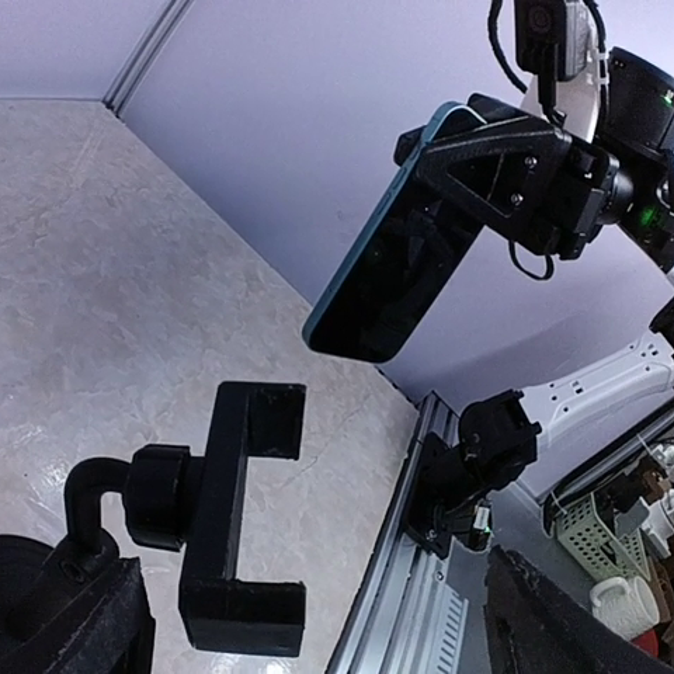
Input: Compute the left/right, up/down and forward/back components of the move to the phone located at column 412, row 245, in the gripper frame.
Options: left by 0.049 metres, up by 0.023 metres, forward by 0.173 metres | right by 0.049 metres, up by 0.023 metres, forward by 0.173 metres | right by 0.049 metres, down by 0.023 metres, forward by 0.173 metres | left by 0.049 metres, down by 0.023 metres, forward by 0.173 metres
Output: right by 0.049 metres, up by 0.023 metres, forward by 0.173 metres
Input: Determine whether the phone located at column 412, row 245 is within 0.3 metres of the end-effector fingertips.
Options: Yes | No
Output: Yes
